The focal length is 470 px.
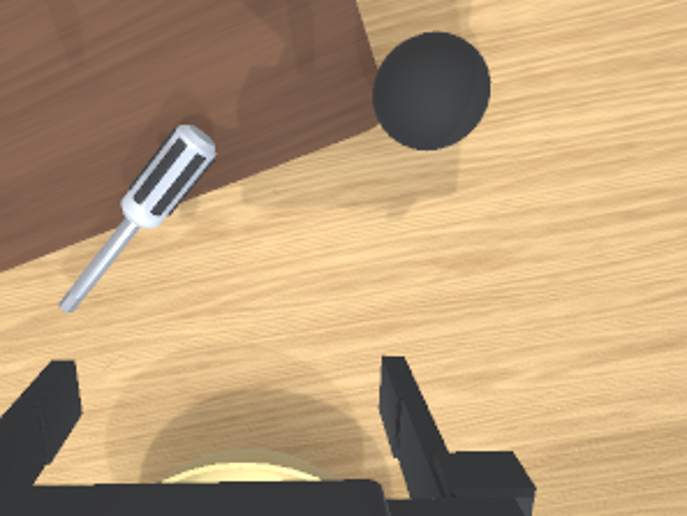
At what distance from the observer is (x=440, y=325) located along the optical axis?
0.24 meters

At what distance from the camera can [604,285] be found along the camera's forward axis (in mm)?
242

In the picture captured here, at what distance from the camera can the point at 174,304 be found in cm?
22.5

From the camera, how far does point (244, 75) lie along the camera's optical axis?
7.44 inches

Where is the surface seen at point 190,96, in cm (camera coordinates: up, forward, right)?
(6.9, 19.0, -6.5)

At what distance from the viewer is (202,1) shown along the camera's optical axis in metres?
0.18

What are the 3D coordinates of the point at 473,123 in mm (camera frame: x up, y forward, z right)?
(49, 170, 45)

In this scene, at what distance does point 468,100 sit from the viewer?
16.2 cm

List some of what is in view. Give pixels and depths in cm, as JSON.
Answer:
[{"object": "ball", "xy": [431, 91], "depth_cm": 15.8}, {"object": "screwdriver", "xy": [149, 200], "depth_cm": 18.4}]

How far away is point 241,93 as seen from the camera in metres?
0.19

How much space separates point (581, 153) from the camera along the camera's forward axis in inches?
8.57
